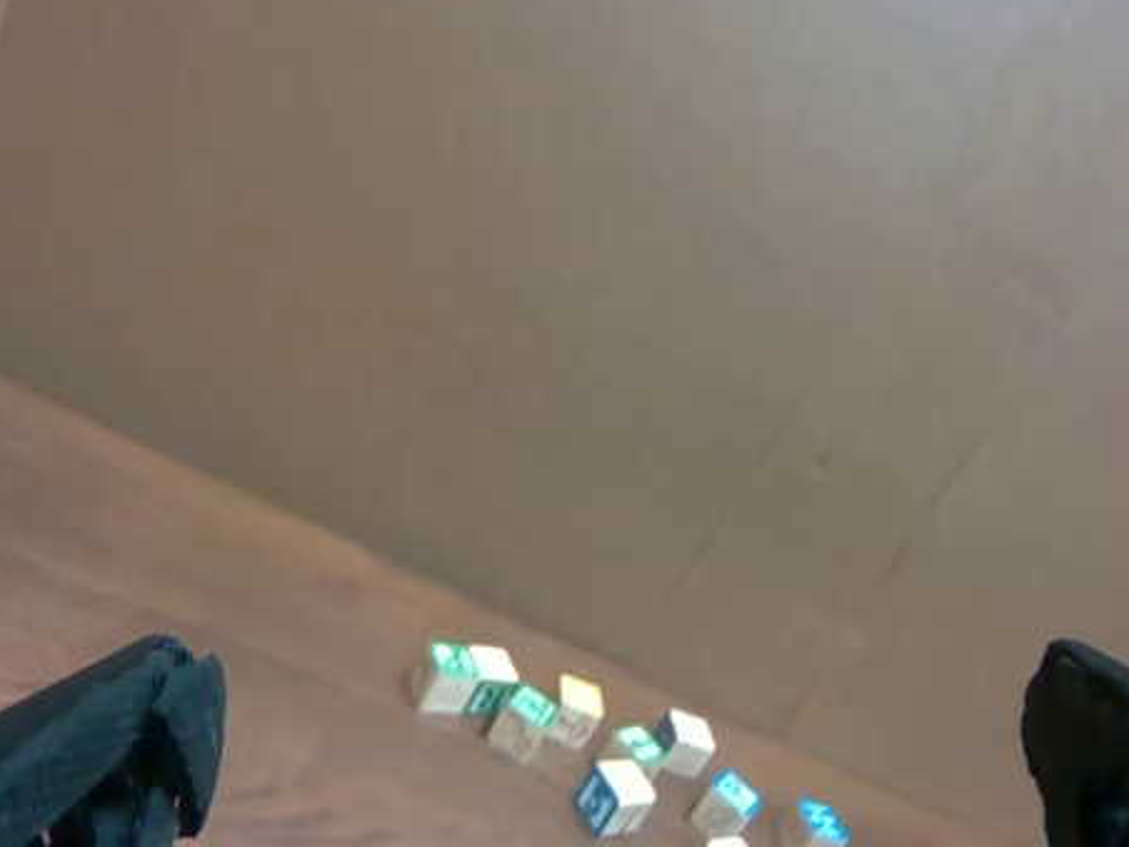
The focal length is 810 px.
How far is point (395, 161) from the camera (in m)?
0.58
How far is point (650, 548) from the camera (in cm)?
64.9
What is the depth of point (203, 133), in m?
0.58
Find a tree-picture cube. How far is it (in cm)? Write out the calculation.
Pixel: (523, 723)
Opposite edges: (504, 752), (540, 692)
Apparent size = √((540 − 504)² + (752 − 692)²) = 70 px
Real size ≈ 4.1 cm
Distance = focal length × real size ÷ apparent size = 810 × 4.1 ÷ 70 = 47.4 cm
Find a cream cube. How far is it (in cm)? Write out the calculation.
Pixel: (578, 718)
Opposite edges: (571, 745), (584, 681)
Apparent size = √((584 − 571)² + (745 − 681)²) = 65 px
Real size ≈ 4.1 cm
Distance = focal length × real size ÷ apparent size = 810 × 4.1 ÷ 65 = 51.1 cm
